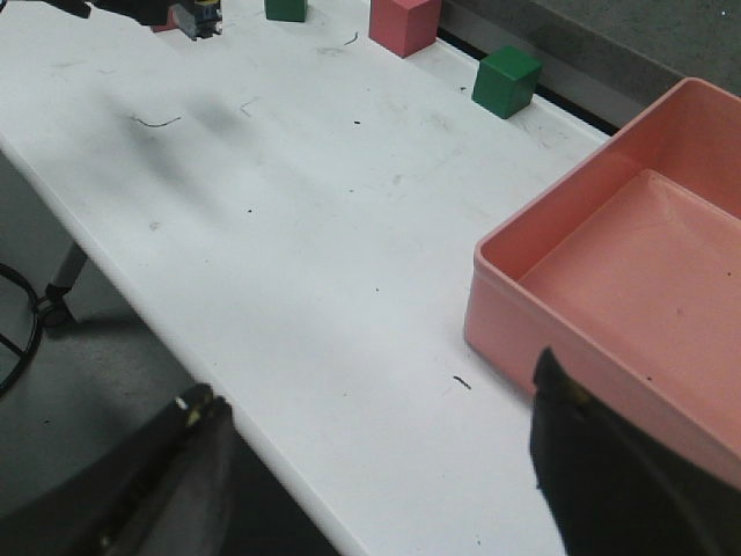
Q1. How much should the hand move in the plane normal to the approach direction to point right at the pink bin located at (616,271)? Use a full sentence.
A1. It's 208 millimeters to the right and 107 millimeters down in the gripper's frame.

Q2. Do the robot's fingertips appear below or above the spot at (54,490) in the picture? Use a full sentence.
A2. In the picture, the robot's fingertips are above the spot at (54,490).

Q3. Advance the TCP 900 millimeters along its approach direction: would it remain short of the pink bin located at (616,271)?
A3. no

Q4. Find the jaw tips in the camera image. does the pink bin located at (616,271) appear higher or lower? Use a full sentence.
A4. In the camera image, the pink bin located at (616,271) appears higher than the jaw tips.

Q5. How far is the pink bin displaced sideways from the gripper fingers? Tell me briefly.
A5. Looks like 208 millimeters to the right.

